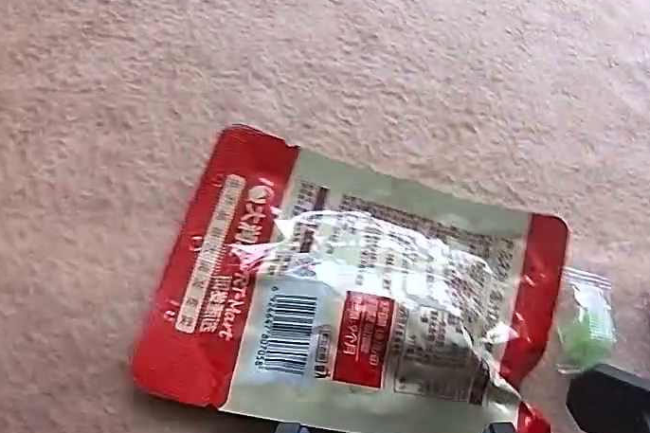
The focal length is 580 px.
Prompt: Can you tell how far the red-edged packet at (324, 294) is from the camera?
Response: The red-edged packet at (324, 294) sits about 134mm away.

Prompt: Looking at the red-edged packet at (324, 294), how wide is it?
Response: About 95mm across.

